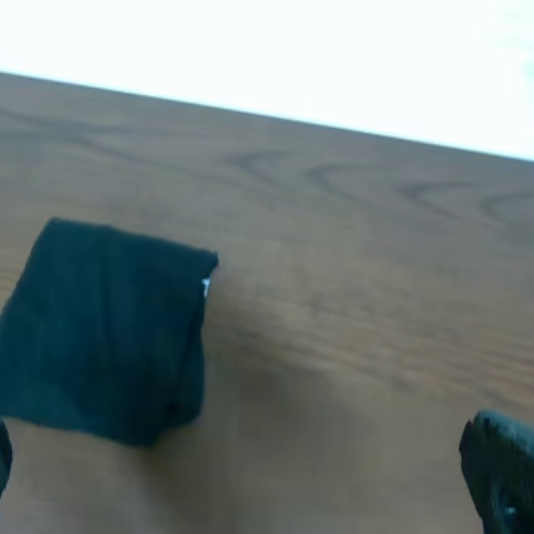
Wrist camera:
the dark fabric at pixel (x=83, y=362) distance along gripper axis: 21 centimetres
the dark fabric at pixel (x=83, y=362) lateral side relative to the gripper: Left
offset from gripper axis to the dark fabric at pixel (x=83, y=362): Left 11 centimetres; down 14 centimetres
